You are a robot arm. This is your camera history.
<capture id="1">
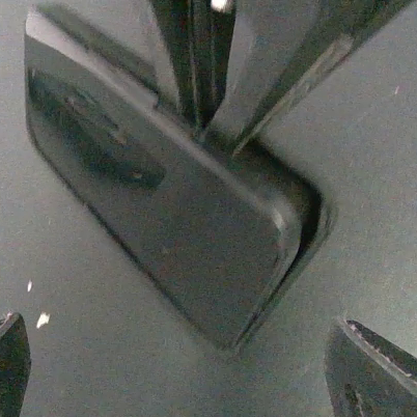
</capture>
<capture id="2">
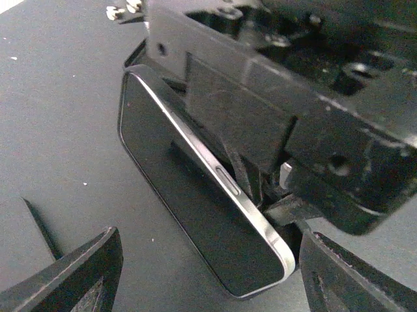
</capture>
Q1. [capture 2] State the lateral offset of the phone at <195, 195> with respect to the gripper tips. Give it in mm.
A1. left 9

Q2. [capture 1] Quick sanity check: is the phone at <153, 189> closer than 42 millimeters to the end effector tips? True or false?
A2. false

